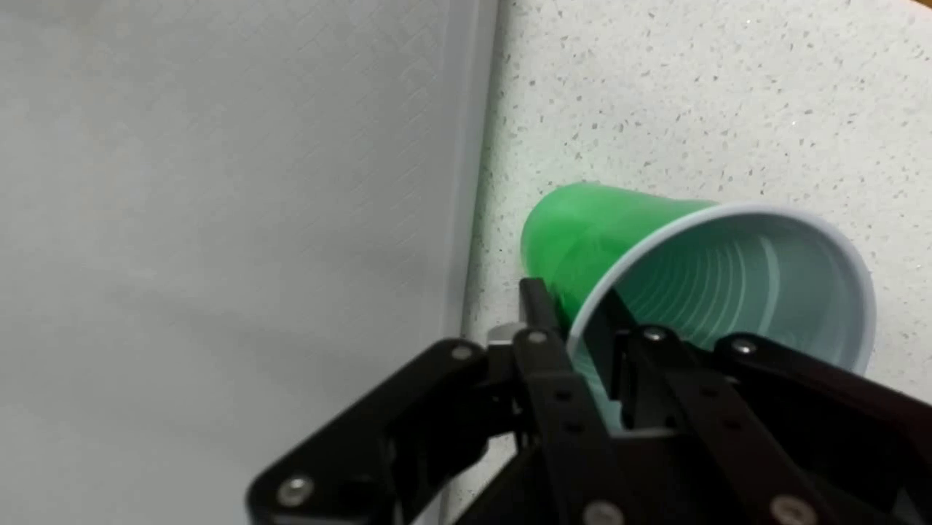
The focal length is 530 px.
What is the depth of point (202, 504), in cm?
30.6
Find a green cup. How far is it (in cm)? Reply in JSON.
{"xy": [692, 281], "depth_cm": 19.9}
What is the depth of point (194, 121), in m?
0.234
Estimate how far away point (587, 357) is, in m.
0.157
